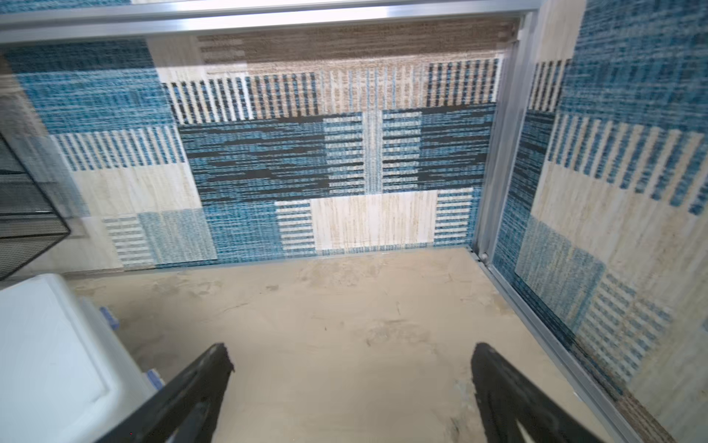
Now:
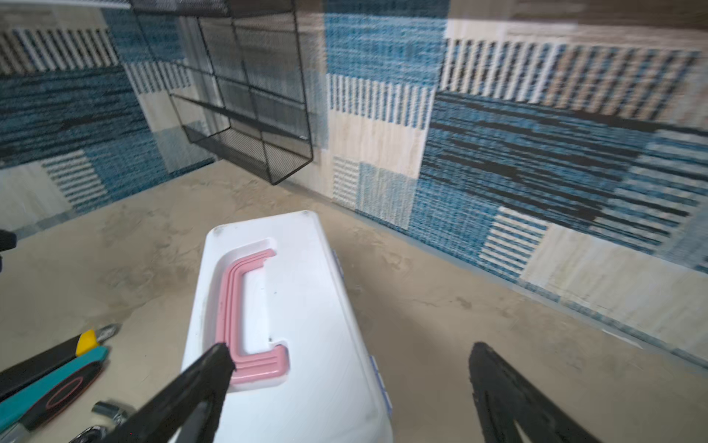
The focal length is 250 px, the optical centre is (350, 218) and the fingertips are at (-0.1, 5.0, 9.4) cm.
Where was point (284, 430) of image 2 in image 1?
out of view
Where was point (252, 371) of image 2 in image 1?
out of view
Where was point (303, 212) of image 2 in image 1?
[33, 277]
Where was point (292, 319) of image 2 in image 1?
out of view
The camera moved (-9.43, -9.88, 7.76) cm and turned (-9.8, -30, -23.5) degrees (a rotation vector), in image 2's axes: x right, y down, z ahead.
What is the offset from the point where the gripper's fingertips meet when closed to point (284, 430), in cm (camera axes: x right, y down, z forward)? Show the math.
Match in image 1: out of view, so can't triangulate
Estimated depth ~ 15.9 cm
Right of the camera ~ -4.2 cm
Down from the camera ~ 12.7 cm
From the fingertips = (right, down, depth) - fingertips = (-4.2, 12.7, 15.9) - (-0.1, 5.0, 9.4) = (-4.1, 7.7, 6.5) cm
Is that point where the fingertips would close? no
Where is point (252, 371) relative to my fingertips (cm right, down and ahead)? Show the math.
Match in image 1: out of view, so can't triangulate
Estimated depth ~ 18.7 cm
Right of the camera ~ -7.3 cm
Down from the camera ~ 10.8 cm
From the fingertips = (right, down, depth) - fingertips = (-7.3, 10.8, 18.7) - (-0.1, 5.0, 9.4) = (-7.2, 5.8, 9.3) cm
Is that point where the fingertips would close? no
